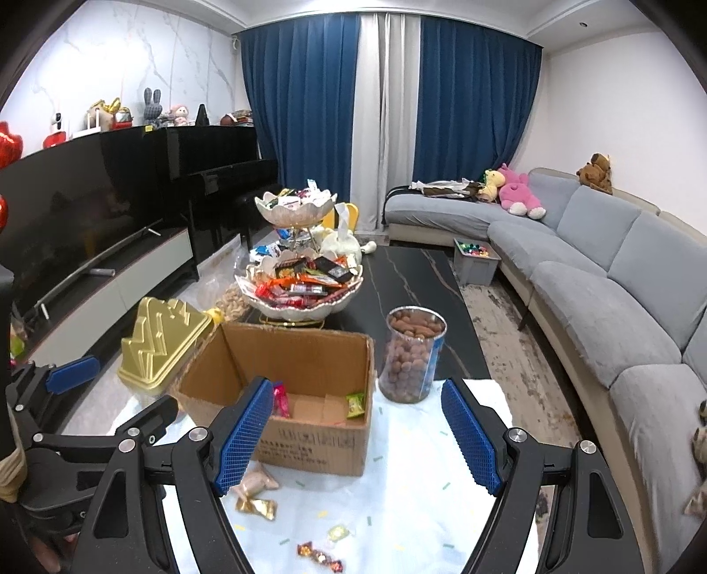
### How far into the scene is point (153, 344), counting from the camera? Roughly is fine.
0.35 metres

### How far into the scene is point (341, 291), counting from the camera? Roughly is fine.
0.56 metres

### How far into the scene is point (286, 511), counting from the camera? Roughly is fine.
0.28 metres

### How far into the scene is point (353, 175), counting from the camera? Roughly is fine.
2.35 metres

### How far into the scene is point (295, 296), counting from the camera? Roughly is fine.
0.55 metres

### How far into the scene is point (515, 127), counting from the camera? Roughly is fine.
1.93 metres

